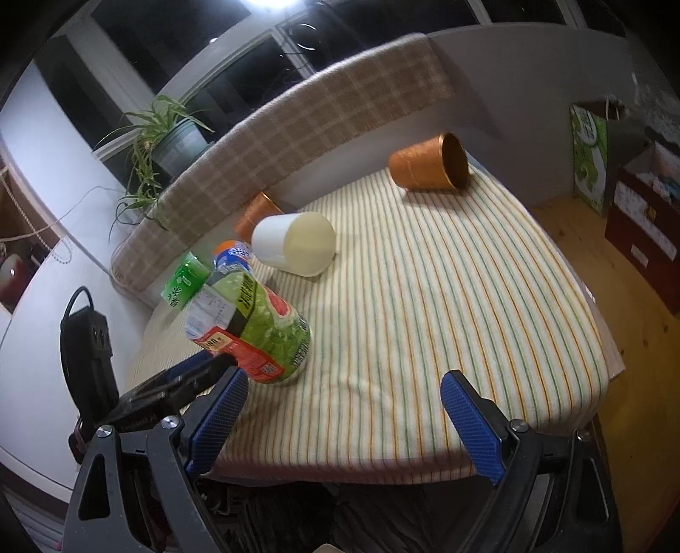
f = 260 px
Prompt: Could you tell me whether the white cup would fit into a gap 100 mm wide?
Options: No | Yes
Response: Yes

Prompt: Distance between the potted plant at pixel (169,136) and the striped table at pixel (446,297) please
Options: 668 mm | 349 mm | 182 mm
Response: 668 mm

